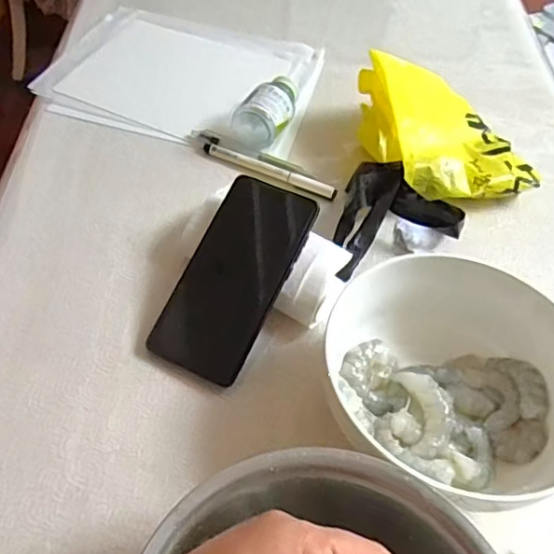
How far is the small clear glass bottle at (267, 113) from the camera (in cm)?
59.8
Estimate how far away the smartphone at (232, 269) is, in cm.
45.6
